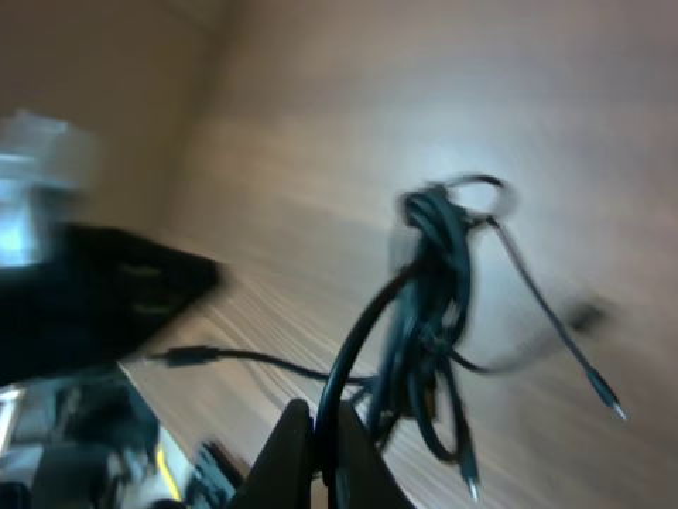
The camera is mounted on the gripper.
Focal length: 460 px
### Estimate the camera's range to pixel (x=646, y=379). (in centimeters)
31.2cm

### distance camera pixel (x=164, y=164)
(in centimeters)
88.5cm

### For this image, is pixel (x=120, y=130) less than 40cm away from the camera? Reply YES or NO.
NO

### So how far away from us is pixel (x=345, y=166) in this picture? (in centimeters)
55.1cm

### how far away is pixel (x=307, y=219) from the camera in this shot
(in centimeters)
58.0cm

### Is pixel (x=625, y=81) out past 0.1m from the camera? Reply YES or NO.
YES

